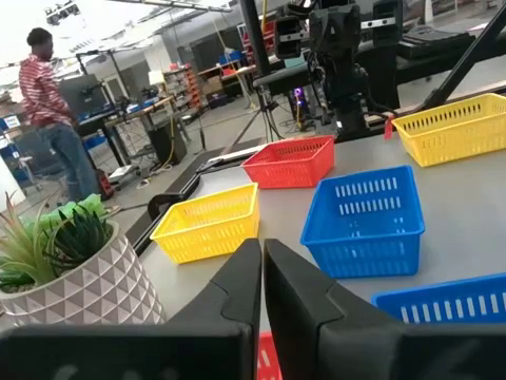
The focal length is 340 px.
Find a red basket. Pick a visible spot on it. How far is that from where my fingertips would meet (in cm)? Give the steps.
Where the fingertips would meet: at (262, 253), depth ≈ 11.0 cm
Red basket: at (298, 168), depth ≈ 60.4 cm
Ahead = object depth − fingertip depth = 60.4 − 11.0 = 49.4 cm
Right of the fingertips ≈ 11.0 cm
Down from the fingertips ≈ -6.3 cm
Distance = √(ahead² + right² + down²) = √(49.4² + 11.0² + (-6.3)²) = 51.0 cm
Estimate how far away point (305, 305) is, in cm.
6.4
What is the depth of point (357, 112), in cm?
74.1
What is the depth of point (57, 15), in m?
4.033
